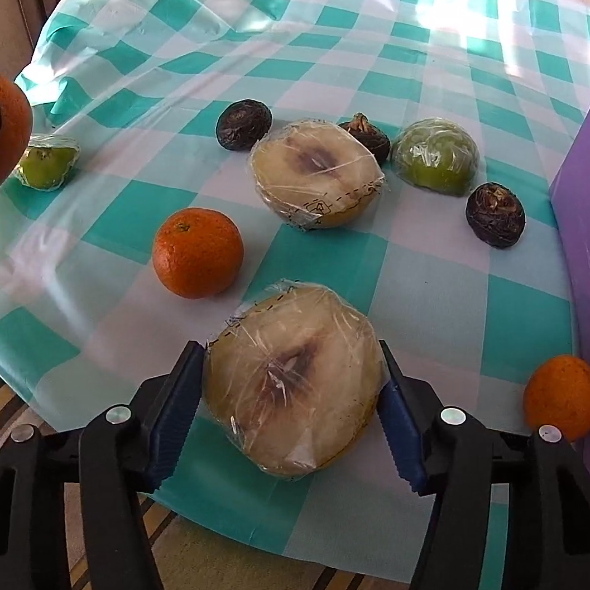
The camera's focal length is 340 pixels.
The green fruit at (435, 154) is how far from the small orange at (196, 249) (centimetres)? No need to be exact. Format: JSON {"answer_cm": 14}
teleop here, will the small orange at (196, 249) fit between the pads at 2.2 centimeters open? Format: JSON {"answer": false}
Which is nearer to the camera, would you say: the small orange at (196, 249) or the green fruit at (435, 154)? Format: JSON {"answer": "small orange"}
